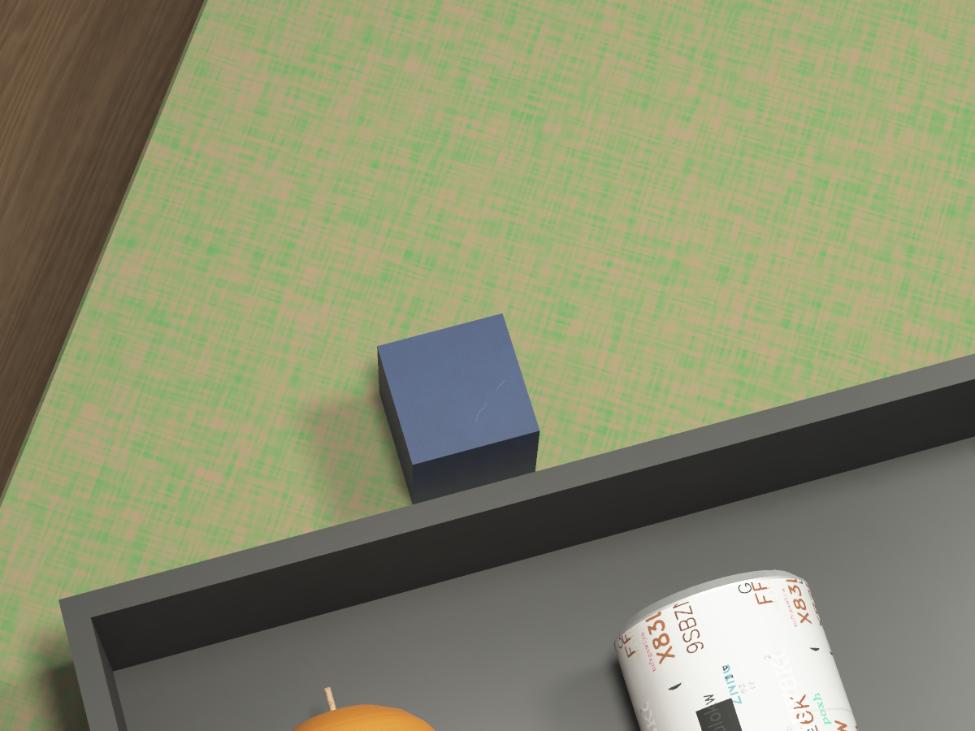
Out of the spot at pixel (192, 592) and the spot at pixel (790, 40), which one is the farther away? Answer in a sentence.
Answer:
The spot at pixel (790, 40) is more distant.
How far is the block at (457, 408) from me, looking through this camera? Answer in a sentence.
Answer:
The depth is 1007 millimetres.
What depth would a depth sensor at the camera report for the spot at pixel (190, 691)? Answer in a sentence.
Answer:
It's 1013 millimetres away.
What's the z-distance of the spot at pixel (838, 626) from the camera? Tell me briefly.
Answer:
Estimated at 1027 millimetres.
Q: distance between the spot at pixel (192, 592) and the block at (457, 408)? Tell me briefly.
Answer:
roughly 124 millimetres
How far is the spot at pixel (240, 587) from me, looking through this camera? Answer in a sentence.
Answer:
It's 965 millimetres away.
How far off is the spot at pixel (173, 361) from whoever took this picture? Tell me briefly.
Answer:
Roughly 1064 millimetres from the viewpoint.
